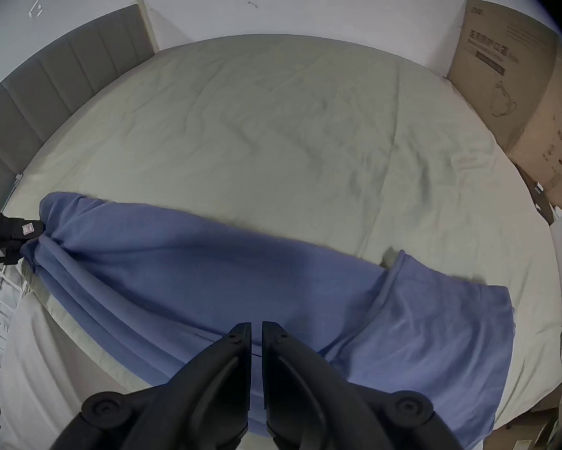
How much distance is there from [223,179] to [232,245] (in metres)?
0.081

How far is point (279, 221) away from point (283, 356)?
13.5cm

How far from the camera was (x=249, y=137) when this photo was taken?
0.836 feet

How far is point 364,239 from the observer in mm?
185

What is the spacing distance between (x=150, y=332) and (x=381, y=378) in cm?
20.1

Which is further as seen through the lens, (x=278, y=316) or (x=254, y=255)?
(x=254, y=255)

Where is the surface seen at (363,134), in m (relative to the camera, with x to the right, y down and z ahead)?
(0.118, -0.127, 0.264)

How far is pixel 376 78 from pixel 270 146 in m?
0.399

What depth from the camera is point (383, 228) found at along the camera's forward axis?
0.191m

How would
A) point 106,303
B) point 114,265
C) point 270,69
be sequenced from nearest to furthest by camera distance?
point 106,303 → point 114,265 → point 270,69

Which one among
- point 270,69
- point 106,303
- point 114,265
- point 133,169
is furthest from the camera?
point 270,69

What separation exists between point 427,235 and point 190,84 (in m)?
0.514

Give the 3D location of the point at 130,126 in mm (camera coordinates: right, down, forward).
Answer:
(-278, -196, 298)

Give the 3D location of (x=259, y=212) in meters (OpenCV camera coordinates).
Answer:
(-0.020, -0.012, 0.198)

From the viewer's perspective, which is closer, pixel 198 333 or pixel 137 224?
pixel 198 333

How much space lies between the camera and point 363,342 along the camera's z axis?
0.456ft

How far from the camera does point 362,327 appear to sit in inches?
5.86

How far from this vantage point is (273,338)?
0.083 m

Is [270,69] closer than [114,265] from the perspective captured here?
No

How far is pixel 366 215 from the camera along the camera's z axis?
0.198 metres

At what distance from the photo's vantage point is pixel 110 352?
0.128 metres

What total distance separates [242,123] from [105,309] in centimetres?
29.1

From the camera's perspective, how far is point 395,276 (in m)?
0.166
